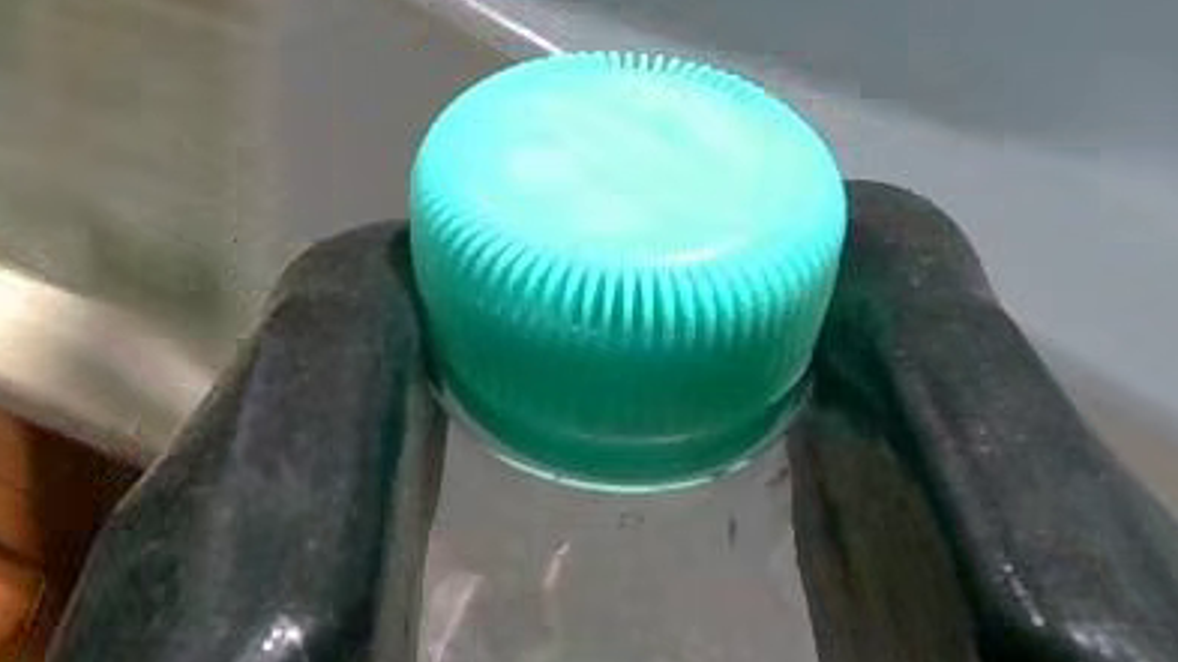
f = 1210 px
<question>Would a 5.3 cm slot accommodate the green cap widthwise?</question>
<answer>yes</answer>
